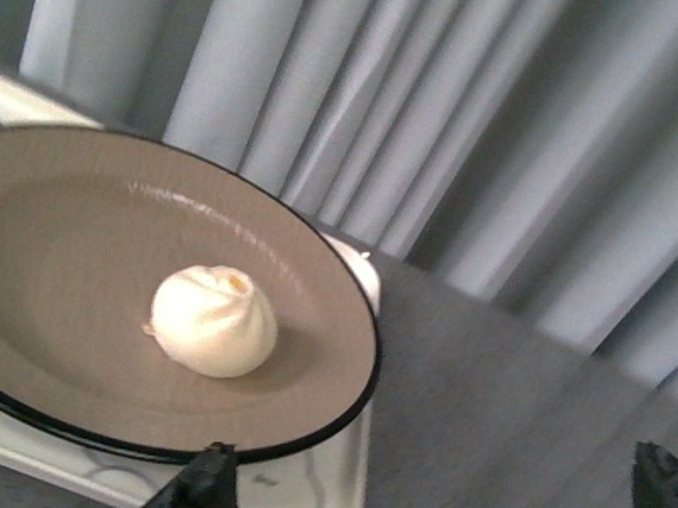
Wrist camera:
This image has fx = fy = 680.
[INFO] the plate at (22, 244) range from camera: 12.6 inches.
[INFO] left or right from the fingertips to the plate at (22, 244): Left.
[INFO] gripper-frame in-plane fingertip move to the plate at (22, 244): 6.8 inches left, then 2.5 inches down.
